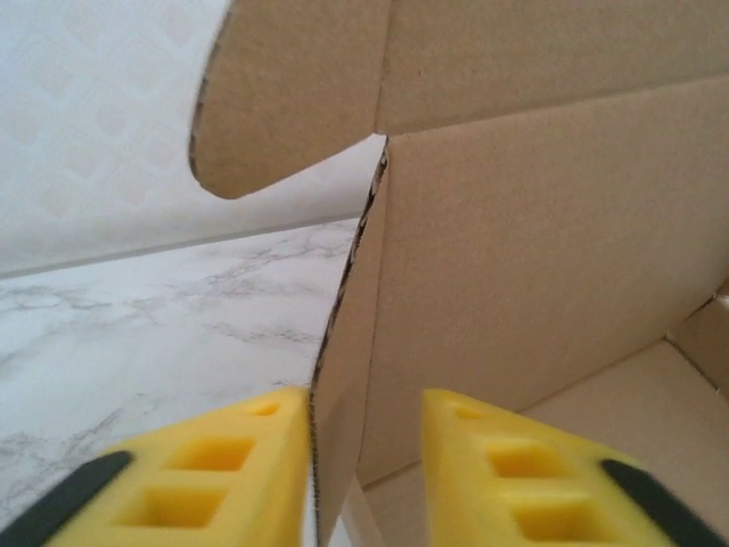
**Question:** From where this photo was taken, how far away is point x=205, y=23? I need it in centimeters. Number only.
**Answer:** 35.0

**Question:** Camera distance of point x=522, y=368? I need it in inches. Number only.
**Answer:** 8.7

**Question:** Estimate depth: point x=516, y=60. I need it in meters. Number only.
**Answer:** 0.088

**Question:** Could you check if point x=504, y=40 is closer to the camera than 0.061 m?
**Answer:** No

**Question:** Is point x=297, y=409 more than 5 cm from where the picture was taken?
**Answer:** Yes

